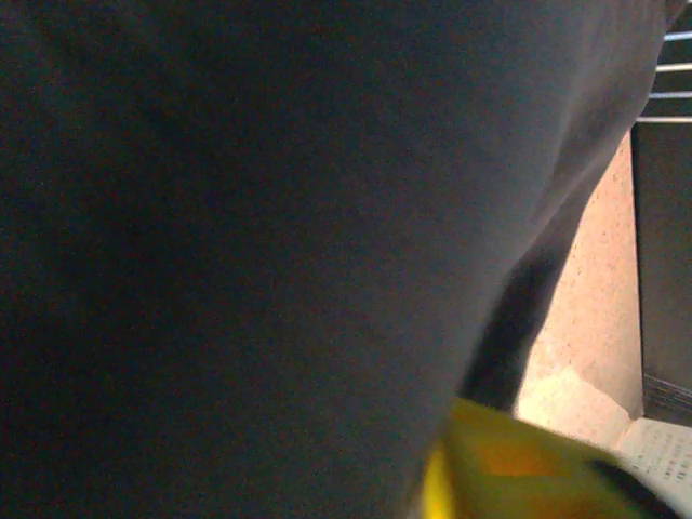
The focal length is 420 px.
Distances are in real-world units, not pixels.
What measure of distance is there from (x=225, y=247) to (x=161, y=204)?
1.3 centimetres

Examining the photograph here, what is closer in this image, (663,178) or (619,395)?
(663,178)

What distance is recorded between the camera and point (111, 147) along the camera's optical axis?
0.067 meters

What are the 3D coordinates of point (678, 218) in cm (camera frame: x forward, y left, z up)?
(30.6, -24.4, 2.9)

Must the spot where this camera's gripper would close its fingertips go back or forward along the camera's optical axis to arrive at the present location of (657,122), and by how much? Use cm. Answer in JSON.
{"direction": "forward", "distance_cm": 15.5}

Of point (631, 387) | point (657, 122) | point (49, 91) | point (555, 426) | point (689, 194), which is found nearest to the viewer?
point (49, 91)

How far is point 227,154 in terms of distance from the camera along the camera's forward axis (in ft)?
0.236

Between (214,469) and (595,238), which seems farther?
(595,238)

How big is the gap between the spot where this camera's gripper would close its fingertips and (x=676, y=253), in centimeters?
36.7

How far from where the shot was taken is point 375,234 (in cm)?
8.3

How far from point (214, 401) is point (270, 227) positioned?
0.097 ft

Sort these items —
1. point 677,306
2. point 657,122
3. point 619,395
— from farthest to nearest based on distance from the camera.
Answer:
point 619,395 > point 677,306 > point 657,122

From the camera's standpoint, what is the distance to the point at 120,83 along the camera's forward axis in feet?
0.220

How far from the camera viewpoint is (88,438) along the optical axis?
0.190ft

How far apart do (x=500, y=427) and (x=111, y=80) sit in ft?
0.283

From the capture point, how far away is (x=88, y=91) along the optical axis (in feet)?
0.214

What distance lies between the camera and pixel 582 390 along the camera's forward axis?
35.8 centimetres

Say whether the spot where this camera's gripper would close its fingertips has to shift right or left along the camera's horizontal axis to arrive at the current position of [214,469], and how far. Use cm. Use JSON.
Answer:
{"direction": "left", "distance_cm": 2.1}

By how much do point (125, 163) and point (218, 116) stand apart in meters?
0.017

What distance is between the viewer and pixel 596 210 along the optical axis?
0.252 m

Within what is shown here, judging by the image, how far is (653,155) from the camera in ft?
0.883

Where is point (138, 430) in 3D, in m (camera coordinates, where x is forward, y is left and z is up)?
(0.060, 0.030, -0.025)

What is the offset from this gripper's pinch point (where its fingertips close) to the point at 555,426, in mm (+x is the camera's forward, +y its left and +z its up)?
(231, -161, -96)

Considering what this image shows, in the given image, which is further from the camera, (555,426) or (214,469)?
(555,426)

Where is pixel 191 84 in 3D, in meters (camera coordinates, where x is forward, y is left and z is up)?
(0.071, 0.026, 0.029)

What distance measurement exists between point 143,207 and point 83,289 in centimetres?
1.6

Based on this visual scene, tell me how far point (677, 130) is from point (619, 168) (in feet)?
0.114
